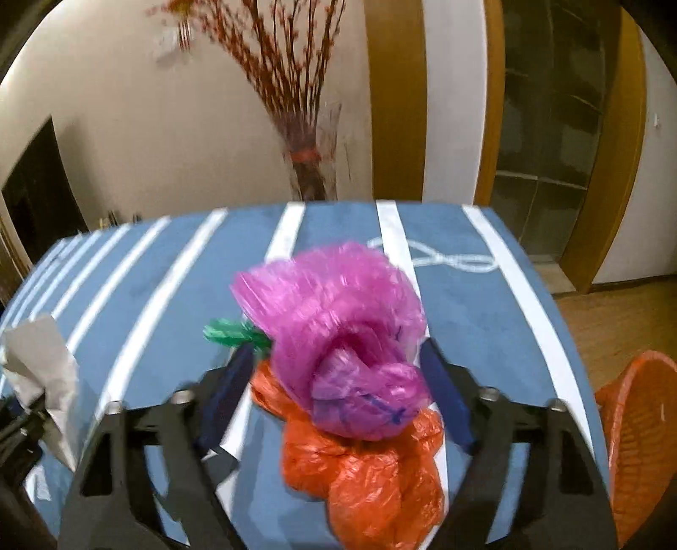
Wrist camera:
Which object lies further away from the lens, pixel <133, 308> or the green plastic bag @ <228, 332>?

pixel <133, 308>

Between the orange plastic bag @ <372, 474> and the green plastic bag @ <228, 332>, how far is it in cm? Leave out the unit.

12.3

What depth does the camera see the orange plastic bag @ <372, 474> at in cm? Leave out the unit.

10.2

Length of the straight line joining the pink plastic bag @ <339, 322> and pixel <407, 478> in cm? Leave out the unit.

9.5

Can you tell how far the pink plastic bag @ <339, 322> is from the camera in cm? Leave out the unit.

10.7

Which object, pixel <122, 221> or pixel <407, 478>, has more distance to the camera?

pixel <122, 221>

